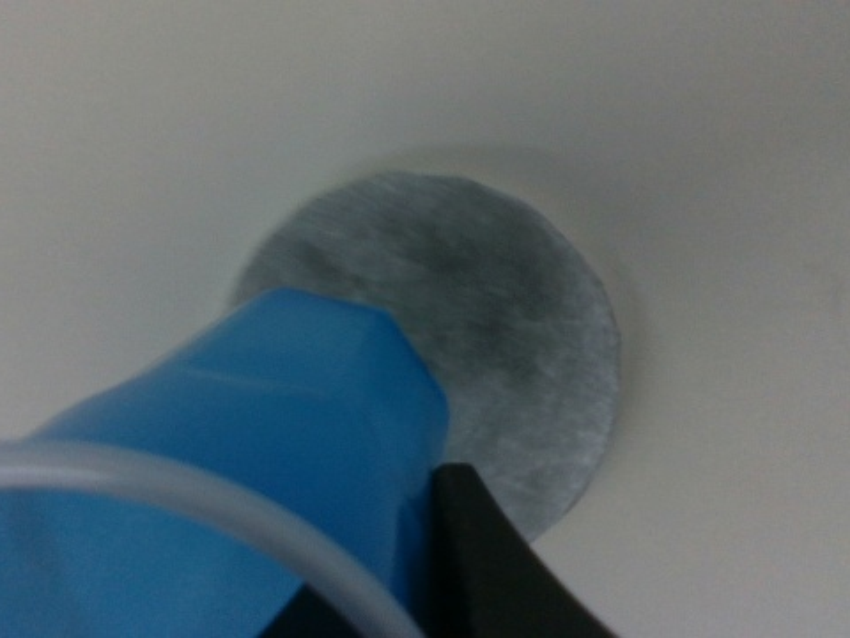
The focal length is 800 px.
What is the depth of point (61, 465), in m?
0.153
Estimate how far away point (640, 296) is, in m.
0.177
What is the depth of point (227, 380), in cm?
15.3
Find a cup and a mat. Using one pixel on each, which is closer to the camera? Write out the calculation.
Cup: pixel (252, 461), depth ≈ 12.7 cm
Mat: pixel (500, 337), depth ≈ 17.7 cm
Comparison: 12.7 < 17.7
Closer to the camera: cup
